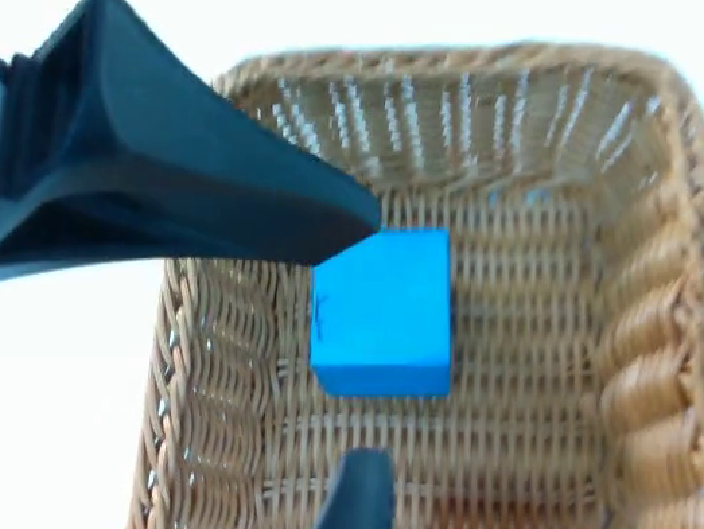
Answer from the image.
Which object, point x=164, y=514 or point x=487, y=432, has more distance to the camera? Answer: Point x=487, y=432
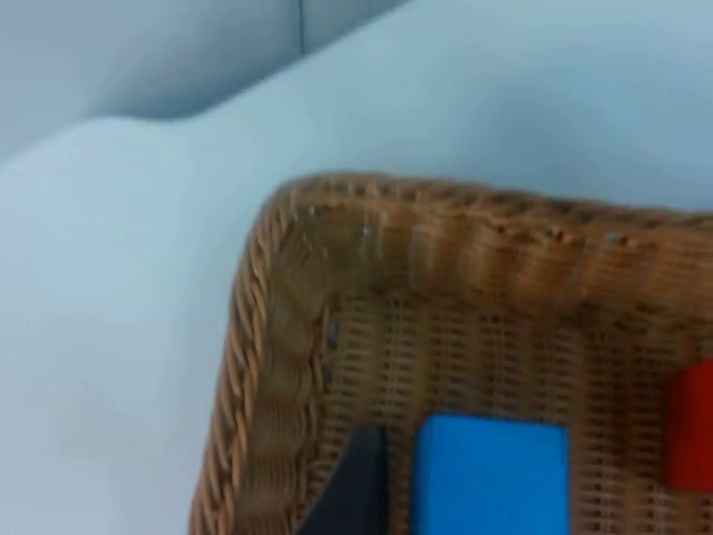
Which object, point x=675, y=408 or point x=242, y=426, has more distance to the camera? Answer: Point x=675, y=408
